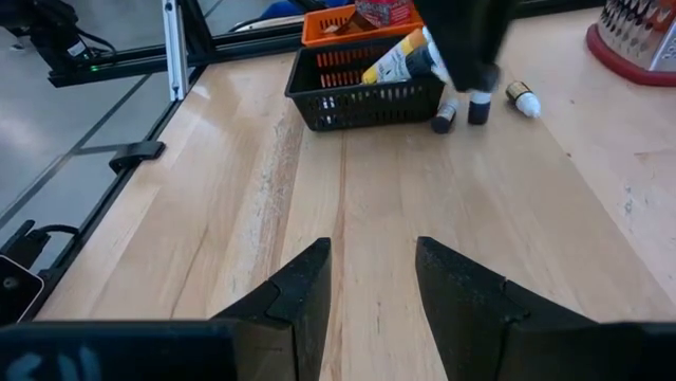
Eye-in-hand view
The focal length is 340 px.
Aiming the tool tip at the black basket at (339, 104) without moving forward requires 1.1 cm to the left and 1.9 cm up.
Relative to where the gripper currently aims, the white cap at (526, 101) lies 16.7 cm to the right and 2.3 cm up.
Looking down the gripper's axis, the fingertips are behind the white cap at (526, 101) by 24.0 cm.
